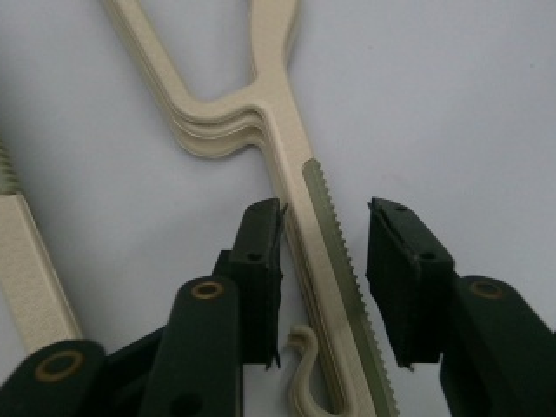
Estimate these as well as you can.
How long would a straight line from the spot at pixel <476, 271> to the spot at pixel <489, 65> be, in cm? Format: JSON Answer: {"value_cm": 8.3}
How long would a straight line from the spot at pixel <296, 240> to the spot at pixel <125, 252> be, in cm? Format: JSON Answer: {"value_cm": 5.1}
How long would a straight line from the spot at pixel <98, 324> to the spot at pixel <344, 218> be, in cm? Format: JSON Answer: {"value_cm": 7.9}
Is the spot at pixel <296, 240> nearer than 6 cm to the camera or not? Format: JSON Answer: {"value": false}
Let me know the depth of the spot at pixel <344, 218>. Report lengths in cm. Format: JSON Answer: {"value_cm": 12.3}
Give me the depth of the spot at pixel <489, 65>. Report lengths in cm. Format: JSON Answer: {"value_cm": 14.7}
